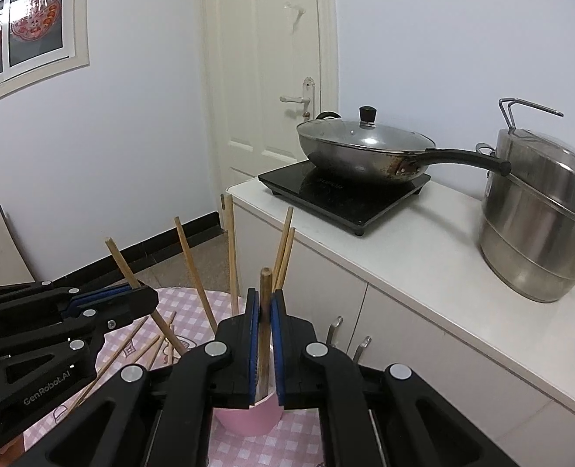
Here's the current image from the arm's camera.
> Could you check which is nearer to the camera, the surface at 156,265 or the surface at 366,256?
surface at 366,256
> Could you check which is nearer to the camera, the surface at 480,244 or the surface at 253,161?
surface at 480,244
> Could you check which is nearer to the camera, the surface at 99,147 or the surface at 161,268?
surface at 99,147
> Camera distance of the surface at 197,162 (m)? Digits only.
1.64
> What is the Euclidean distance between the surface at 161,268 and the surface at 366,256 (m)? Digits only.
1.46
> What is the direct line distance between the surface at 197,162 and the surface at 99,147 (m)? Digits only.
0.65
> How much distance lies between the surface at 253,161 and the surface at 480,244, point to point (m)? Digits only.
1.16
